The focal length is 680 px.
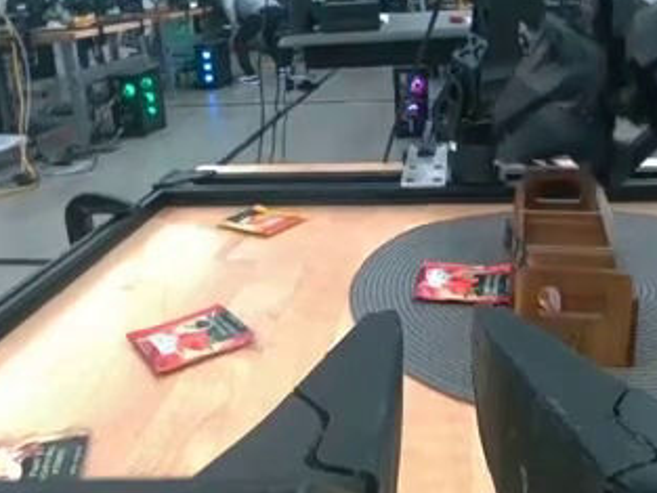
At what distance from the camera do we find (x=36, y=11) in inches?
164.45

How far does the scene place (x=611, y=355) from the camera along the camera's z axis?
1.394ft

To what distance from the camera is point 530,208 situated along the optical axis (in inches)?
20.46

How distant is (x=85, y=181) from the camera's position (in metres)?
4.090

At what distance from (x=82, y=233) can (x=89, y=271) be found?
12.7cm

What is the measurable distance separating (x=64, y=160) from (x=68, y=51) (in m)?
0.709

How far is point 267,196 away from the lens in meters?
0.792

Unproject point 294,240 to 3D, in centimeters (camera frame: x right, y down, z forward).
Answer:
(-3.2, -0.7, 67.9)

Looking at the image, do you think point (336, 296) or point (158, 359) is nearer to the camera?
point (158, 359)

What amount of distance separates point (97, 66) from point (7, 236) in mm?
1867

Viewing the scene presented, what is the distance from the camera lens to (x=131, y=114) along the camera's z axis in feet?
16.249

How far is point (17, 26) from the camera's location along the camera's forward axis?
4.048 meters

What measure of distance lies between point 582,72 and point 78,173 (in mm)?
4260

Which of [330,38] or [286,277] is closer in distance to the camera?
[286,277]

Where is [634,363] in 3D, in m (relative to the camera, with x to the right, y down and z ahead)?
(0.197, 0.075, 0.430)

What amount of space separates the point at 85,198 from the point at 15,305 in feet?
0.676

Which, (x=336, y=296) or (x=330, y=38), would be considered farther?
(x=330, y=38)

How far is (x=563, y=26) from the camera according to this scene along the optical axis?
1.369ft

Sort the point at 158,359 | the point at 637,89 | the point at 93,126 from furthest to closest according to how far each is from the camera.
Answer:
1. the point at 93,126
2. the point at 158,359
3. the point at 637,89

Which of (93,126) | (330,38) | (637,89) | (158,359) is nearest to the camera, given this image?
(637,89)

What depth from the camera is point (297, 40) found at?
1256 millimetres

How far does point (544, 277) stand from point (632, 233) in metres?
0.254

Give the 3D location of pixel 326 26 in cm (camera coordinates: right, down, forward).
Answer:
(-0.3, -41.6, 126.1)
